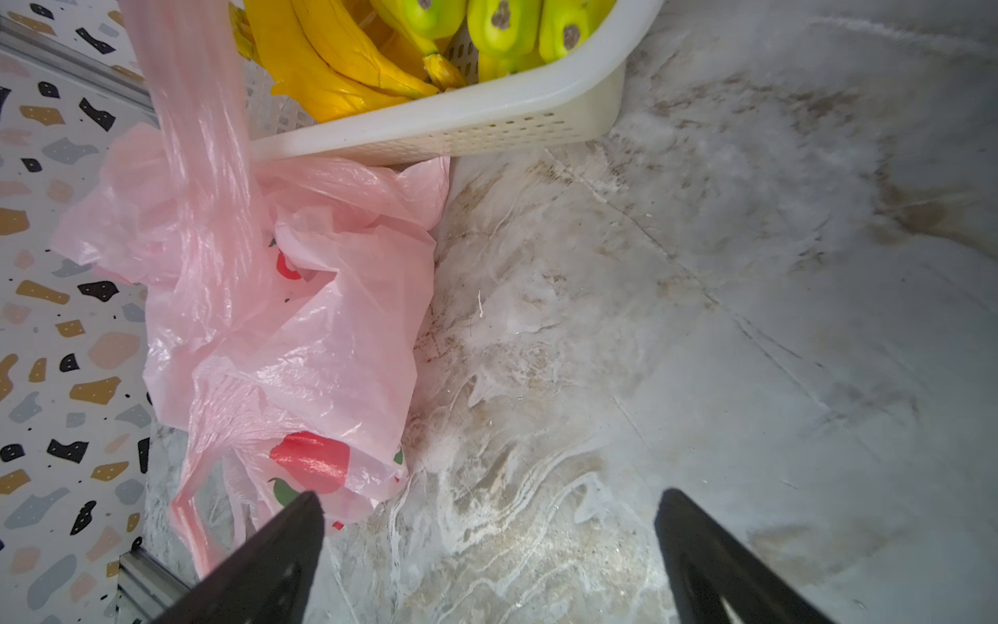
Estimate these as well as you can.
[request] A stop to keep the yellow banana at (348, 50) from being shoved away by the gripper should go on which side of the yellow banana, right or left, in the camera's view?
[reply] Left
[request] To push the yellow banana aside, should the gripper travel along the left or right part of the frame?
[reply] Left
